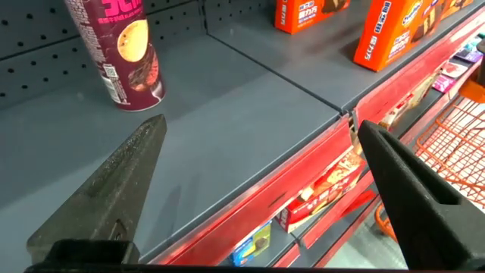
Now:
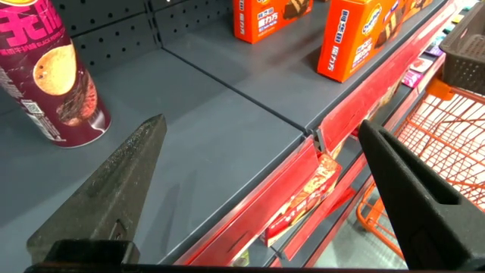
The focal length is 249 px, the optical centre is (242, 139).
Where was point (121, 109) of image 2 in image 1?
[174, 83]
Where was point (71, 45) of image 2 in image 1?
[146, 20]
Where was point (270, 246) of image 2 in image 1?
[290, 232]
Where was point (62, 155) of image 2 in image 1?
[126, 116]
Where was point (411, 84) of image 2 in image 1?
[442, 89]
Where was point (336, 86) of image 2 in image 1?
[372, 74]
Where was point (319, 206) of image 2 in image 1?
[339, 200]
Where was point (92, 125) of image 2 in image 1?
[153, 93]
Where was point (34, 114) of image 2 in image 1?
[110, 78]
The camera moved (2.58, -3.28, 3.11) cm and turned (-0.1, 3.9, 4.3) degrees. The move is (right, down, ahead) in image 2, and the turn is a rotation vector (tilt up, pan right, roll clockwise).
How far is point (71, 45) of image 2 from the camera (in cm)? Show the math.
In image 1: (146, 20)
Lens distortion: small
Corrected for the turn = (146, 20) rotated by (0.1, -3.9, -4.3) degrees = (117, 24)
Disparity in x = 117 − 71 = 46 px
Pixels from centre = 117 − 242 = -125 px
Depth = (focal length × move right − pixels from centre × move ahead) / disparity = (249 × 2.58 − (-125) × 3.11) / 46 = (642.42 − (-388.75)) / 46 = 1031.17 / 46 = 22.4 cm
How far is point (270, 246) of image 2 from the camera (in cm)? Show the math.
In image 1: (290, 232)
Lens distortion: small
Corrected for the turn = (290, 232) rotated by (0.1, -3.9, -4.3) degrees = (279, 227)
Disparity in y = 227 − 246 = -19 px
Pixels from centre = 227 − 139 = 88 px
Depth = (focal length × move down − pixels from centre × move ahead) / disparity = (249 × (-3.28) − 88 × 3.11) / (-19) = (-816.72 − 273.68) / (-19) = -1090.4 / (-19) = 57.4 cm
